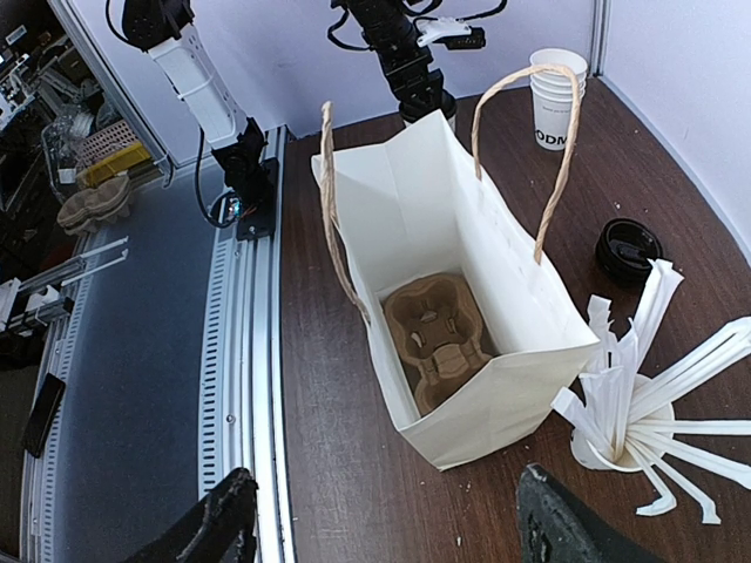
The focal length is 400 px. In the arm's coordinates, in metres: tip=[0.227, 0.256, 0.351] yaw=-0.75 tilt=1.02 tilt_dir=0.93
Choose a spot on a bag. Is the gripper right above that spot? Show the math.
Bag: at (415, 211)
Where the gripper would land: (446, 509)
Gap right in the picture ≈ 0.001 m
Gap up in the picture ≈ 0.243 m
Picture right, in the arm's axes = (cos(yaw), sin(yaw)) = (cos(-0.75), sin(-0.75)) = (0.732, -0.682)
Picture up, in the arm's axes = (-sin(yaw), cos(yaw)) = (0.682, 0.732)
Move = gap right * picture right + gap up * picture up = 0.001 * (0.732, -0.682) + 0.243 * (0.682, 0.732) = (0.166, 0.177) m
Goal = tip + move = (0.227, 0.256) + (0.166, 0.177) = (0.393, 0.433) m
Distance to move = sqrt(0.166^2 + 0.177^2) = 0.243 m
Lined up (within 0.02 m)? 0.243 >= 0.02, so no
